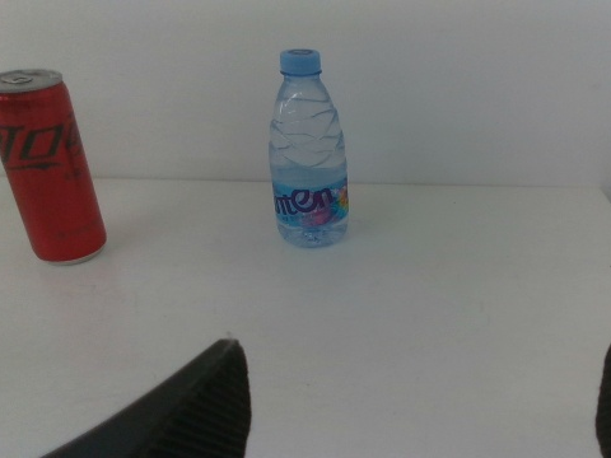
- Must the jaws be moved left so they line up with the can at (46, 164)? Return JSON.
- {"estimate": true}
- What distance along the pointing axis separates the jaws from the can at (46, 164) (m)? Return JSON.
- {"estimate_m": 0.330}
